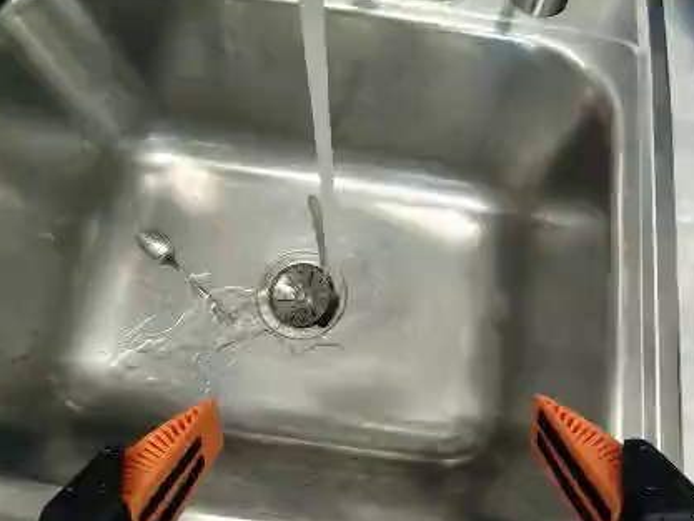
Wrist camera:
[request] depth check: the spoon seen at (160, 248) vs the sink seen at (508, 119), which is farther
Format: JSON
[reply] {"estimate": "spoon"}
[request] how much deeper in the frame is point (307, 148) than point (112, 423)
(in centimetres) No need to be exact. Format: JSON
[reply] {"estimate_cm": 9}
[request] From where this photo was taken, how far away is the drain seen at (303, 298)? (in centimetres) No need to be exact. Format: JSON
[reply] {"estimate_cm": 51}
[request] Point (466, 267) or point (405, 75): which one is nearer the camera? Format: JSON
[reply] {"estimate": "point (405, 75)"}
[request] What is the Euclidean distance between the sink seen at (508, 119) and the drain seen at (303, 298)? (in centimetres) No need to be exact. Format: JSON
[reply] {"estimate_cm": 31}
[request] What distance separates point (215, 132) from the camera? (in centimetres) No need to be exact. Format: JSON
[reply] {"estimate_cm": 52}
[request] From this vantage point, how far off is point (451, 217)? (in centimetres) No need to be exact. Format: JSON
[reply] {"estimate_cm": 52}
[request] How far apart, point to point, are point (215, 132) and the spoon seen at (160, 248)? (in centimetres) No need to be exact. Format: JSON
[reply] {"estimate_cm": 16}
